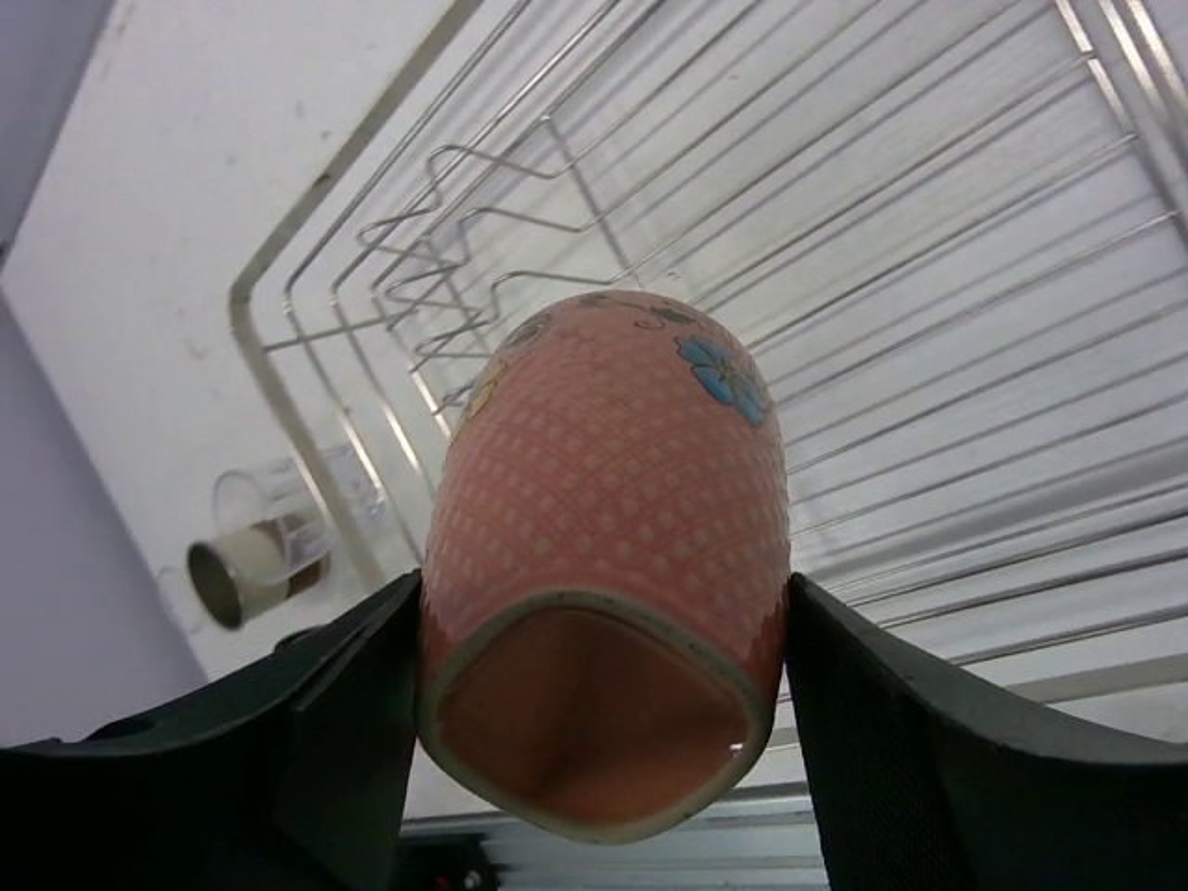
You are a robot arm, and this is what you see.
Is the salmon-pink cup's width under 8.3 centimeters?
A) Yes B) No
A
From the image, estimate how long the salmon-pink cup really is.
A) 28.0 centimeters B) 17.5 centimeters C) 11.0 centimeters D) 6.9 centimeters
C
